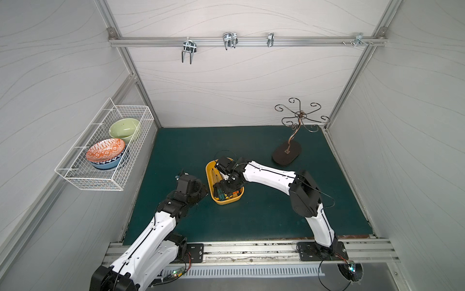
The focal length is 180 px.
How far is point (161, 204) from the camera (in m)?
0.592
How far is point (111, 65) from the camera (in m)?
0.782
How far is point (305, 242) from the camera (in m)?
0.773
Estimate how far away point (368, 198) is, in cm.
89.7
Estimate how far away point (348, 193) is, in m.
0.936
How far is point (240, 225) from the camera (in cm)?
82.4
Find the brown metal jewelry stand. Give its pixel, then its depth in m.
(288, 152), 1.072 m
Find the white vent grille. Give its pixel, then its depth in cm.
(261, 270), 71.5 cm
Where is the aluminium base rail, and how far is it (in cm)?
(226, 254), 75.8 cm
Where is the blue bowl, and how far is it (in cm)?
(110, 164), 58.3 cm
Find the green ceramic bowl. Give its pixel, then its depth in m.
(124, 129), 0.749 m
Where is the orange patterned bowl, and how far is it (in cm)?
(103, 150), 64.5 cm
